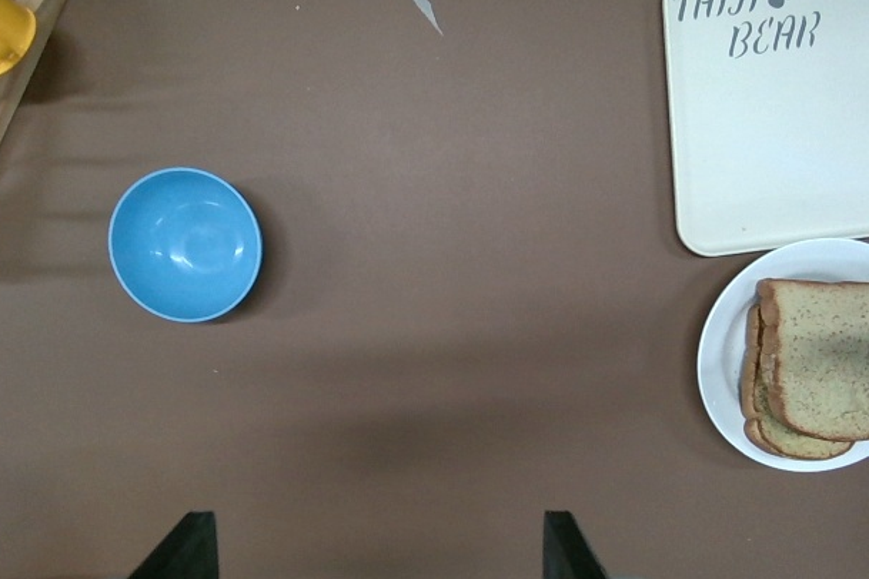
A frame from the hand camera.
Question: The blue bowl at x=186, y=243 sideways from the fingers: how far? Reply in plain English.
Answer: Compared with the fingertips, the blue bowl at x=186, y=243 sits off to the side by 20.7 centimeters to the left.

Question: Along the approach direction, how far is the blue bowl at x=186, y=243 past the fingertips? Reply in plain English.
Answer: In the pointing direction, the distance still to close between the jaws and the blue bowl at x=186, y=243 is 36.4 centimeters.

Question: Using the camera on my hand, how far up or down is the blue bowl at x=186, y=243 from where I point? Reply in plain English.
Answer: Looking through the wrist camera, the vertical separation between the gripper's forward line and the blue bowl at x=186, y=243 is 9.8 centimeters up.

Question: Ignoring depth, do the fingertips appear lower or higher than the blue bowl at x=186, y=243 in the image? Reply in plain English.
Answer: The fingertips are lower in the image.

